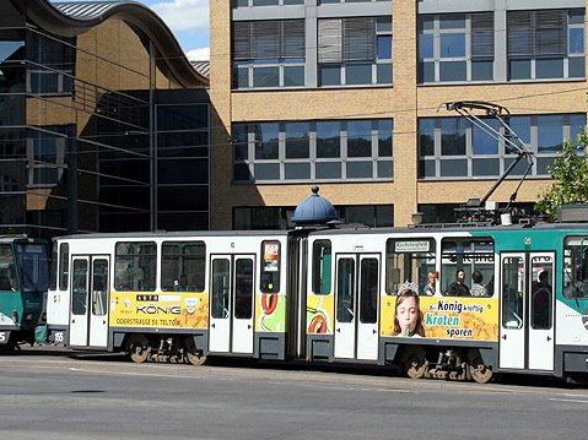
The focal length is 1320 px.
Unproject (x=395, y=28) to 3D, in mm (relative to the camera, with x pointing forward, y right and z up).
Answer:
(48878, 3786, 7117)

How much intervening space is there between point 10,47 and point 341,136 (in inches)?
486

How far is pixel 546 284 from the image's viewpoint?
23868 millimetres

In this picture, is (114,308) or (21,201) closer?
(114,308)

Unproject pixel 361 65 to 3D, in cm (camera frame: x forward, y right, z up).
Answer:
(4938, 253, 580)

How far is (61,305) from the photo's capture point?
3229 cm

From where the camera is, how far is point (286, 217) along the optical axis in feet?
165

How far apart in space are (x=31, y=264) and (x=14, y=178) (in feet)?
37.1

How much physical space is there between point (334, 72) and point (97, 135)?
30.0 feet

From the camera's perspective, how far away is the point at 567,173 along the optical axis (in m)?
36.5

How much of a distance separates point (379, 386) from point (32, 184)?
24.2 m

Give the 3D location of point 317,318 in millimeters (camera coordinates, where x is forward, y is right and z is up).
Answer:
(27613, 490, -2058)

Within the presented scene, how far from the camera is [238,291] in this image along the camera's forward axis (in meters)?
29.2

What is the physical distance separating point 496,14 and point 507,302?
25384mm

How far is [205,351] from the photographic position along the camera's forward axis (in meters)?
29.9

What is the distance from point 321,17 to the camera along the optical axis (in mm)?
49598

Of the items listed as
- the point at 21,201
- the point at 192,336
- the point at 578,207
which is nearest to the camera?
the point at 578,207

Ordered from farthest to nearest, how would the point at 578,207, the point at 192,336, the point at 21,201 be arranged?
the point at 21,201, the point at 192,336, the point at 578,207

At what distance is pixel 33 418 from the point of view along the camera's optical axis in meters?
17.9

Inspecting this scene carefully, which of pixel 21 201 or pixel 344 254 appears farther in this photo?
pixel 21 201

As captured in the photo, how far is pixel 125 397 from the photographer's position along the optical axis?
2129 centimetres

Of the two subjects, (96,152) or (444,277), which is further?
(96,152)

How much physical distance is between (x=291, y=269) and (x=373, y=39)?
74.6 ft
